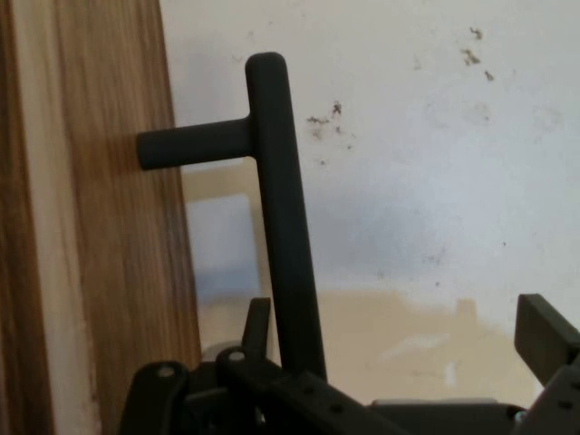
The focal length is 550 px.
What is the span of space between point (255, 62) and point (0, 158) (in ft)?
0.290

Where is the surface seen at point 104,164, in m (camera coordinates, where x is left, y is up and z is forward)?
(0.055, 0.015, 0.162)

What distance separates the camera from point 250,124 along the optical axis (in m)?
0.190

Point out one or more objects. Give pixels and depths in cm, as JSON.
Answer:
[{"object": "drawer", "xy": [117, 236], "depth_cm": 16.4}, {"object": "handle", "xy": [280, 217], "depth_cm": 18.3}]

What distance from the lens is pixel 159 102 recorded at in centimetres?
23.2

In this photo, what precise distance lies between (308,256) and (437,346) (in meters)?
0.095

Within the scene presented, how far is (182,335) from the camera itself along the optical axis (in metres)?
0.220

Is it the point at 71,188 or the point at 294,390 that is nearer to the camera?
the point at 294,390

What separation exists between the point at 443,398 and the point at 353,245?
0.077m

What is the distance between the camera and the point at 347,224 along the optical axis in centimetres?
25.1

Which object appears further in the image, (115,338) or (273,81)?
(273,81)

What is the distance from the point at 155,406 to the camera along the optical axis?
109 mm

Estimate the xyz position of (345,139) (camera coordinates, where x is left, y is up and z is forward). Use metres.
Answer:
(-0.025, 0.036, 0.253)

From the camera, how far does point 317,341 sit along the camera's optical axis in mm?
180

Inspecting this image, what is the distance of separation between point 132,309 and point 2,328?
0.045 m

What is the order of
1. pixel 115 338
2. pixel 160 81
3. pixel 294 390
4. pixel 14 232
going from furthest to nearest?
pixel 160 81 → pixel 115 338 → pixel 14 232 → pixel 294 390

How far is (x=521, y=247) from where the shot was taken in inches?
9.53

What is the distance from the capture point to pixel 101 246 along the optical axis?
15.2 centimetres
